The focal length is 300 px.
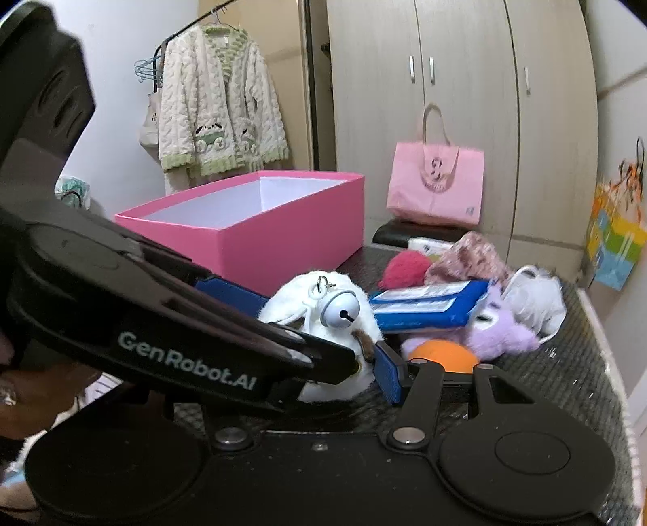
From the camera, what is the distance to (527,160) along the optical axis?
0.82m

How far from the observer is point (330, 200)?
1.153 ft

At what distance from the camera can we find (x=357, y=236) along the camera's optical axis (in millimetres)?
449

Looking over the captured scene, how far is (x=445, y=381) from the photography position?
0.09 m

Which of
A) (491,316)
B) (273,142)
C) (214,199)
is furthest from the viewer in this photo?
(273,142)

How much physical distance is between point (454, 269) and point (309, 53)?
1299 mm

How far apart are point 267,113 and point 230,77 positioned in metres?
0.23

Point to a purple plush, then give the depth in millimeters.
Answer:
[497, 328], 202 millimeters

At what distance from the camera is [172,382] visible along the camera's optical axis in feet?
0.22

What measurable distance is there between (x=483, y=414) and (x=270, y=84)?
4.496ft

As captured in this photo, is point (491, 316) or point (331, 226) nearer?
point (491, 316)

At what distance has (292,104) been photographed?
120.0 cm

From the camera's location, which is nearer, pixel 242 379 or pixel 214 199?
pixel 242 379

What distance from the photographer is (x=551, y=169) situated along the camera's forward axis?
0.79 m

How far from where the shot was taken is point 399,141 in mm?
1002

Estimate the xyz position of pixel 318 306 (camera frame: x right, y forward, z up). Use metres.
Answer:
(0.000, 0.142, -0.012)

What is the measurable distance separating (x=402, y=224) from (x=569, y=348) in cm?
83.1

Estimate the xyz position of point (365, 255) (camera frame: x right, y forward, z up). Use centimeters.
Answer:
(6.9, 44.5, 3.9)
